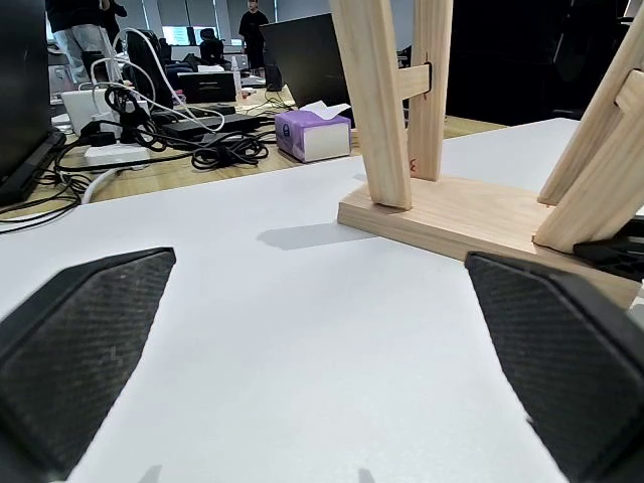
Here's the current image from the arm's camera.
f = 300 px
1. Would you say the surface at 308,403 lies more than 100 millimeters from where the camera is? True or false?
true
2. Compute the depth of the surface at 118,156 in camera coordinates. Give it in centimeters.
approximately 51.6 centimeters
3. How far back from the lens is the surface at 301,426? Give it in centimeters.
approximately 15.8 centimeters
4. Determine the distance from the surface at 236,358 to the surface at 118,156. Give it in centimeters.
approximately 48.9 centimeters
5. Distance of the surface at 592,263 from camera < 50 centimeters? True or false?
true
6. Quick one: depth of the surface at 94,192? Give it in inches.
approximately 17.3 inches
